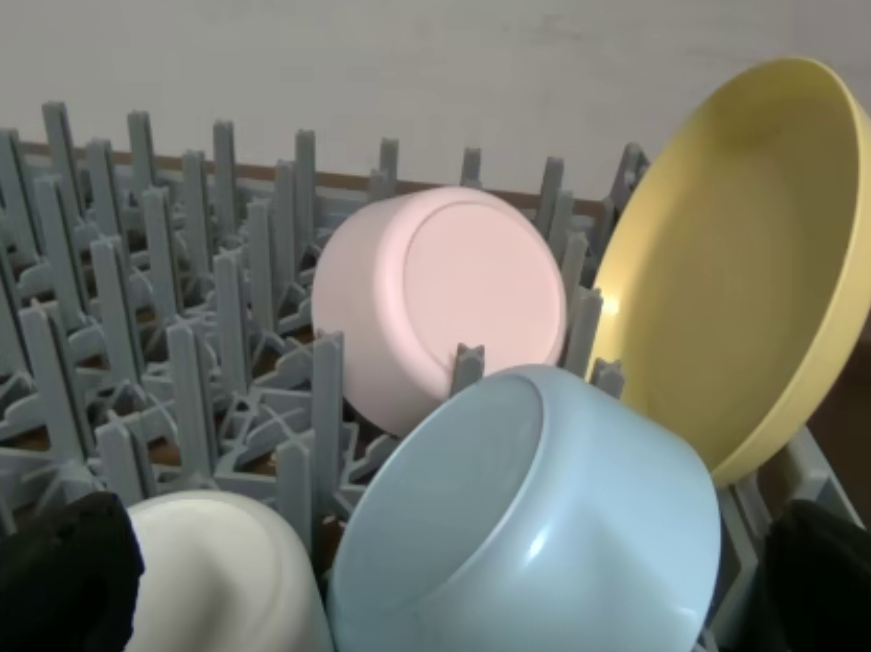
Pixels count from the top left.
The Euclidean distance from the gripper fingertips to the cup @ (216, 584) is 7 cm.
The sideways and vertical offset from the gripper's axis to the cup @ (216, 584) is 5 cm to the left and 5 cm down.
